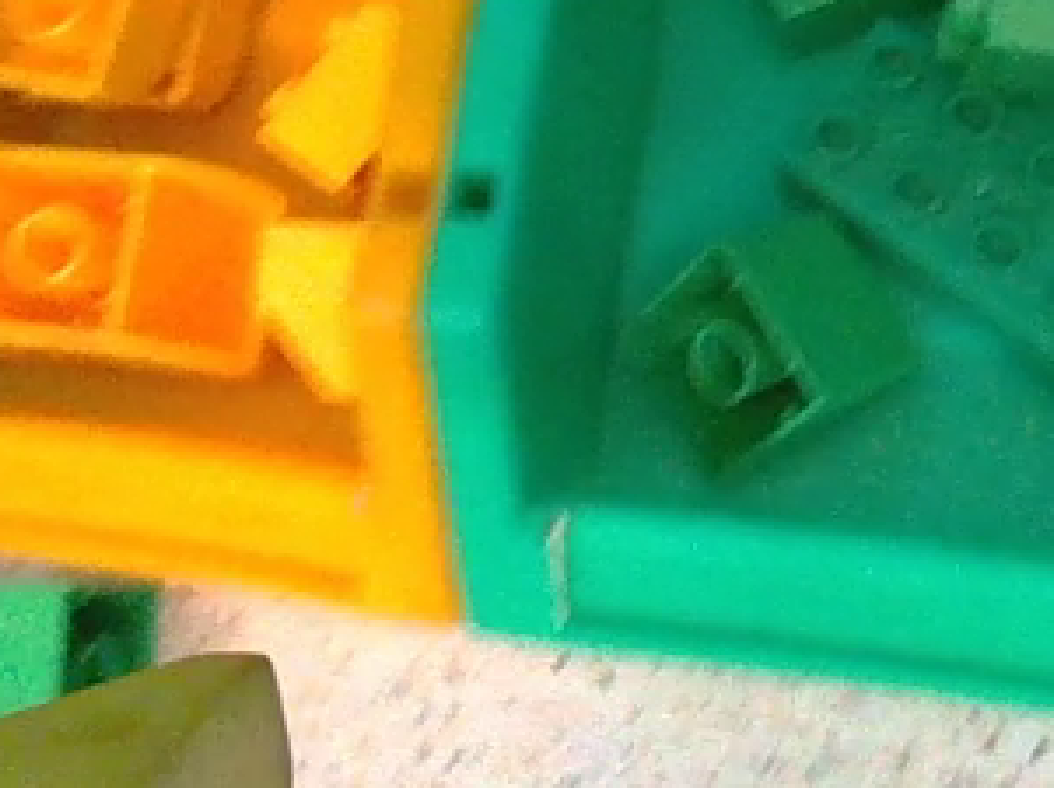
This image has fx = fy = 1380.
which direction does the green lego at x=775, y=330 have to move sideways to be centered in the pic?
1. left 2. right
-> 1. left
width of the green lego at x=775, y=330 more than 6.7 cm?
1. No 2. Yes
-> 1. No
